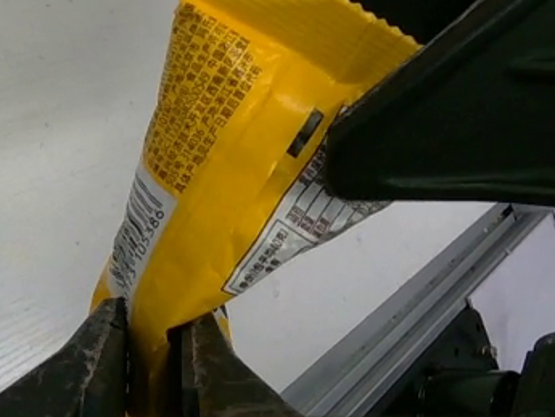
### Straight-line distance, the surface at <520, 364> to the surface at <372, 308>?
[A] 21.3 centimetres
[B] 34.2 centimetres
[A] 21.3 centimetres

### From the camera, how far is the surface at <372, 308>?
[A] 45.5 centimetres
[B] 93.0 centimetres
[A] 45.5 centimetres

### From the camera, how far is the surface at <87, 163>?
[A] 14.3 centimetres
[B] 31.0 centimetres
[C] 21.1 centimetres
[B] 31.0 centimetres

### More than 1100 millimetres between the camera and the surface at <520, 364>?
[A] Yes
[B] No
[B] No

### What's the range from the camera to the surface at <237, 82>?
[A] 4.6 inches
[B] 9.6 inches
[A] 4.6 inches

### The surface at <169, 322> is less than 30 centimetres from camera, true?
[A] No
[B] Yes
[B] Yes

